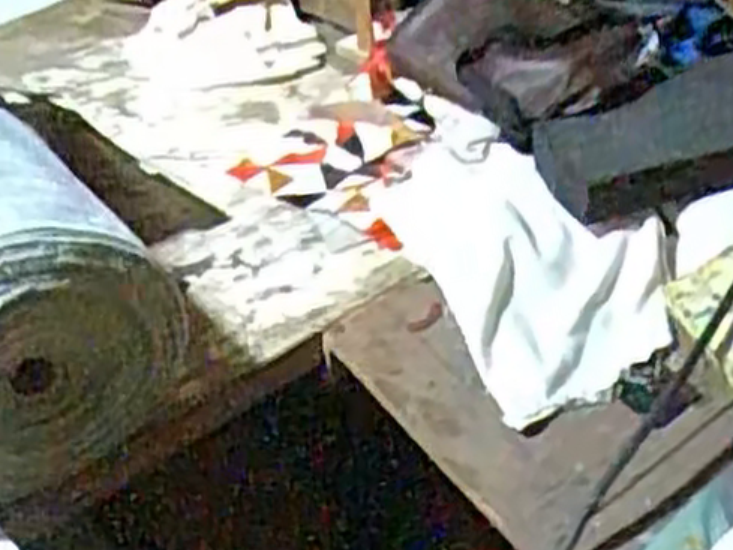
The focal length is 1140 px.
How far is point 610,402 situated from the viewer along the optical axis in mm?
1028

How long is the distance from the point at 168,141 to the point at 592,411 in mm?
641

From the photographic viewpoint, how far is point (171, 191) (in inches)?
49.37

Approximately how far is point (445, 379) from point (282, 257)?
227mm

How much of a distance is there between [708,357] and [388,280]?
0.969 feet

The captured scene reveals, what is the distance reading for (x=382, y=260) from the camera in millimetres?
1125

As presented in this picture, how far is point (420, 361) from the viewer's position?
40.17 inches

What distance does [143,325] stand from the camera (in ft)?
2.865

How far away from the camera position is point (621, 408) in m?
1.027

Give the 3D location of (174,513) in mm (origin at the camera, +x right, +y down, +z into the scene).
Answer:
(-165, 205, 974)

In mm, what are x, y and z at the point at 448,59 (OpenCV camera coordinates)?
(95, -251, 1343)

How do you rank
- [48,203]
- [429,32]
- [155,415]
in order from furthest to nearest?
[429,32] > [155,415] > [48,203]

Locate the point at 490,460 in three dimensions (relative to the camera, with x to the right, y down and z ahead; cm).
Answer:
(10.5, 15.7, 96.9)

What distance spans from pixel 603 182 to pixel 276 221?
0.331 meters

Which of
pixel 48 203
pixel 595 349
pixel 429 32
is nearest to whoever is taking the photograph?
pixel 48 203

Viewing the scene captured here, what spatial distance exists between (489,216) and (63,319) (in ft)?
1.467

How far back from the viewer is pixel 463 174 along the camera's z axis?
1.155 meters

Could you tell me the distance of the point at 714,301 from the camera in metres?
1.028

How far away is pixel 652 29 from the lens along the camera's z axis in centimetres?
119.6

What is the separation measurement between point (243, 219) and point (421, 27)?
0.322 meters

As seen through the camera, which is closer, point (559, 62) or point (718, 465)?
point (718, 465)

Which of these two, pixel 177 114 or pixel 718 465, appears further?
pixel 177 114

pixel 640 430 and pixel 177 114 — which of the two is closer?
pixel 640 430
